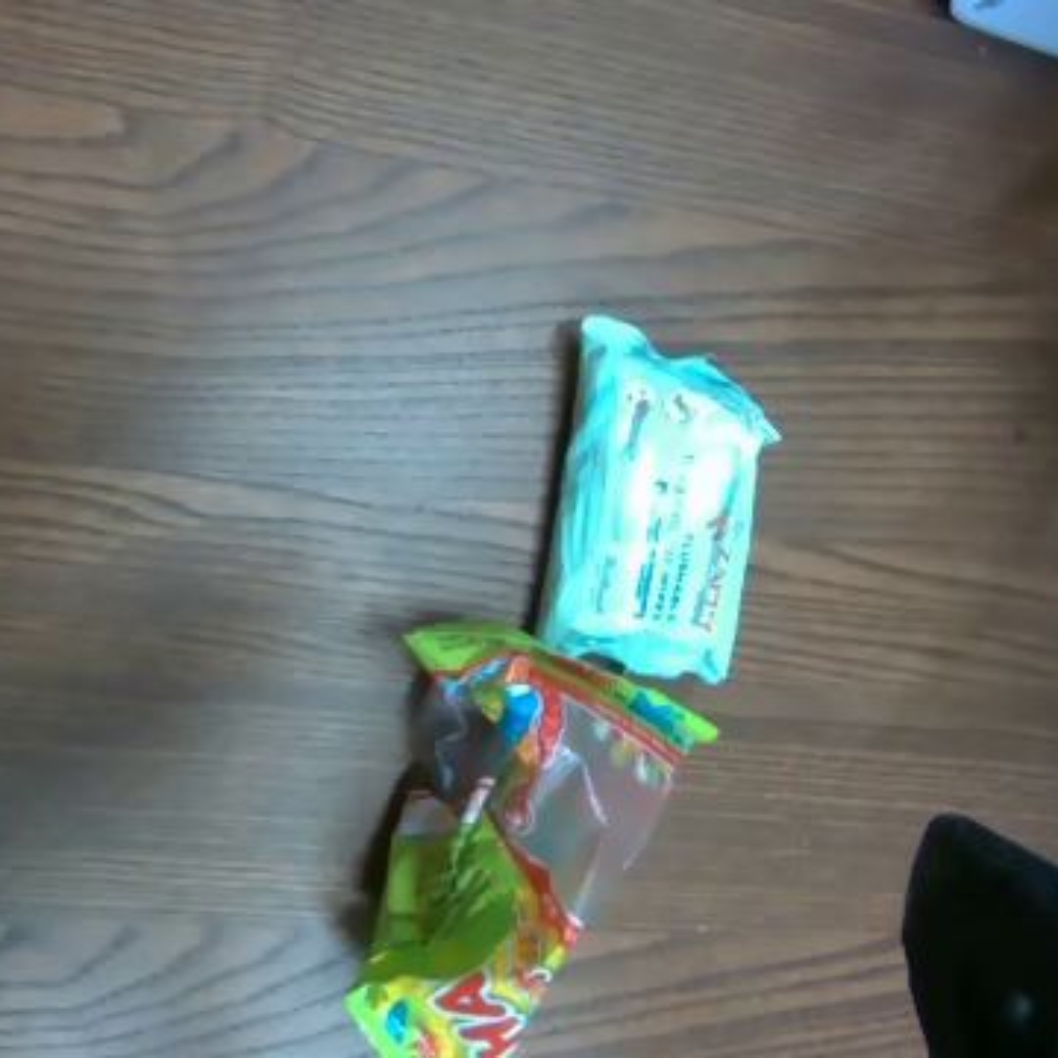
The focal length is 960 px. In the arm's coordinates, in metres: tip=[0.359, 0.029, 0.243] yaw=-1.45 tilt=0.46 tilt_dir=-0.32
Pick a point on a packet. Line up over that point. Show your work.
Packet: pixel (671, 430)
Where the gripper would land: (241, 597)
Offset right in the picture ≈ 0.148 m
Offset up in the picture ≈ 0.062 m
Picture right, in the arm's axes = (cos(yaw), sin(yaw)) = (cos(-1.45), sin(-1.45)) = (0.121, -0.993)
Picture up, in the arm's axes = (-sin(yaw), cos(yaw)) = (0.993, 0.121)
Move = offset right × picture right + offset up × picture up = 0.148 × (0.121, -0.993) + 0.062 × (0.993, 0.121) = (0.079, -0.139) m
Goal = tip + move = (0.359, 0.029) + (0.079, -0.139) = (0.438, -0.110) m
Length of the move = √(0.079² + (-0.139)²) = 0.160 m
Lined up to begin with (within 0.02 m)? 0.160 ≥ 0.02, so no
